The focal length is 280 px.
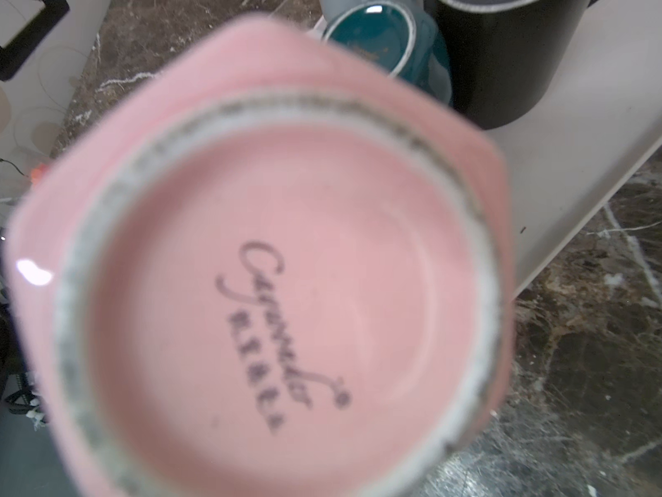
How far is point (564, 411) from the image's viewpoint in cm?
17.6

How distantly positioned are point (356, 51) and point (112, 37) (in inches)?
21.48

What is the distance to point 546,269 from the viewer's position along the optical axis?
0.621 feet

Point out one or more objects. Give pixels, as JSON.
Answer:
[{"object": "pink mug", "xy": [260, 280]}]

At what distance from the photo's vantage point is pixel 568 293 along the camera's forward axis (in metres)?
0.184

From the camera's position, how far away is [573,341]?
0.180 meters

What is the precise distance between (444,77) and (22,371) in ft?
1.654

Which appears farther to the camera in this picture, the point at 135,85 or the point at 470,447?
the point at 135,85

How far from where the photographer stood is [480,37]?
0.142 m

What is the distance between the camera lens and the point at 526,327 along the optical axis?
18.9 centimetres

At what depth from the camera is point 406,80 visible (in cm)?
12.3

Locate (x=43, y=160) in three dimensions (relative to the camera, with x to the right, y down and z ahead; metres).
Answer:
(-0.555, -0.160, 0.497)

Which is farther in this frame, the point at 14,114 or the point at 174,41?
the point at 14,114

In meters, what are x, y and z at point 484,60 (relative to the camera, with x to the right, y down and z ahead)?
(0.082, -0.095, 0.154)

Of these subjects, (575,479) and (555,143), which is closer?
(575,479)

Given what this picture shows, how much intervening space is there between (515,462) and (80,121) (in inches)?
26.51

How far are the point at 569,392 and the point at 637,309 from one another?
5.9 cm

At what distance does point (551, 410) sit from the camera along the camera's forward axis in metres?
0.178
